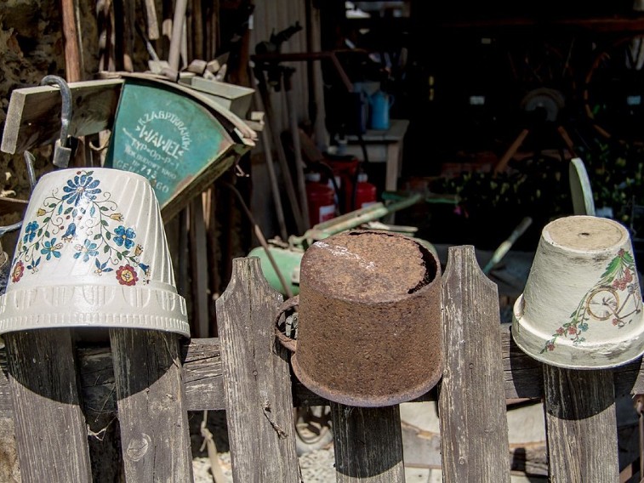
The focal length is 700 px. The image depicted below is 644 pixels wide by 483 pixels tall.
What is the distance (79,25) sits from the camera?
209 centimetres

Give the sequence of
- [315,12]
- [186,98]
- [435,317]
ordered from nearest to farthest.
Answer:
[435,317] < [186,98] < [315,12]

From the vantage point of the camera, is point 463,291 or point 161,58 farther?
point 161,58

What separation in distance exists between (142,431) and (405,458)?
1714 mm

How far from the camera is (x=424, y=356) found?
46.3 inches

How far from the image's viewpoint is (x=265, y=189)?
399 centimetres

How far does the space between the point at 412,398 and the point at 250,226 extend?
2.69 meters

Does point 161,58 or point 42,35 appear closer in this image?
point 42,35

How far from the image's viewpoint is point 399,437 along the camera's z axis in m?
1.32

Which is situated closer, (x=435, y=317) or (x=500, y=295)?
(x=435, y=317)

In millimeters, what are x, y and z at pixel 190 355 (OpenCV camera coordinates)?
(-252, 218, 1340)

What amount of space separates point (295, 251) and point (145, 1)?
122 centimetres

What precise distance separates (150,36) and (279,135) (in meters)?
1.57

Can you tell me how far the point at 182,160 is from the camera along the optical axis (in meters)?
1.89

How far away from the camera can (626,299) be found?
1.22 meters

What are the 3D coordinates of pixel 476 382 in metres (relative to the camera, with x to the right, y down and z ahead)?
(0.30, 0.27, 1.34)

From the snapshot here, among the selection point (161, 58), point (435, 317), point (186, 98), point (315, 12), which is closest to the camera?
point (435, 317)

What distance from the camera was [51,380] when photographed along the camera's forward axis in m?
1.31

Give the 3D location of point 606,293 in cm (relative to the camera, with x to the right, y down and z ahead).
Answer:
(50, 9, 121)

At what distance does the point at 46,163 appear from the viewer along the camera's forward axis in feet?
6.78

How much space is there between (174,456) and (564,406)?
749 mm

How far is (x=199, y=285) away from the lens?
9.33 ft

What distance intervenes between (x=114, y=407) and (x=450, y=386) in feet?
2.12
